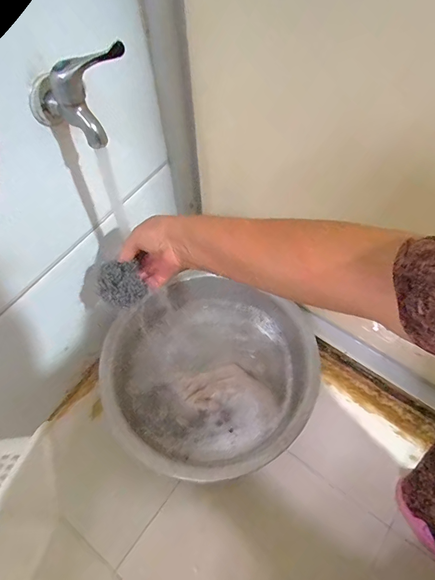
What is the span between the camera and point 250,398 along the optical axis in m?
0.629

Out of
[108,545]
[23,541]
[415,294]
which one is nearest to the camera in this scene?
[415,294]

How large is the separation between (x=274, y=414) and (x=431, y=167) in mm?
415

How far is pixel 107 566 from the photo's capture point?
56.9cm

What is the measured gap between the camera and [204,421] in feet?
2.024

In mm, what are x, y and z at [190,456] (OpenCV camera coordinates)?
(-42, 258, 589)

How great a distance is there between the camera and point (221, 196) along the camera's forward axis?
2.208 feet

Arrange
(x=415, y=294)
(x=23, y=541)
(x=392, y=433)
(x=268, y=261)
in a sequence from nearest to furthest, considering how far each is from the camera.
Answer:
1. (x=415, y=294)
2. (x=268, y=261)
3. (x=23, y=541)
4. (x=392, y=433)

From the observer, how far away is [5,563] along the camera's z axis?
43.4 centimetres

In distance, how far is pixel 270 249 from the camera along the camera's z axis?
358 mm

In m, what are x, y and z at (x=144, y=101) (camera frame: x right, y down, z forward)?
(-0.097, -0.250, 0.503)

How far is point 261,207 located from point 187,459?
0.436 m

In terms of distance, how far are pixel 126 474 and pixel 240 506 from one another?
0.187m

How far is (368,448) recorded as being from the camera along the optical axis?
0.637m

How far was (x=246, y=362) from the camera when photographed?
2.207 feet

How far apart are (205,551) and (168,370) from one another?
0.278m

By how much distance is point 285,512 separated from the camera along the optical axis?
586 millimetres

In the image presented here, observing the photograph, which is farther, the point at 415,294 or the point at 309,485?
the point at 309,485

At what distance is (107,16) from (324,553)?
2.499 feet

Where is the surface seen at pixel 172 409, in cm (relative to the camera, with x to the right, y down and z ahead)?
(-7.3, 19.6, 62.4)

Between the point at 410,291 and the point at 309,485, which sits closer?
the point at 410,291

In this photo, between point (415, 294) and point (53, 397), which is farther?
point (53, 397)

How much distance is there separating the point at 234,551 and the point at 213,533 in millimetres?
39
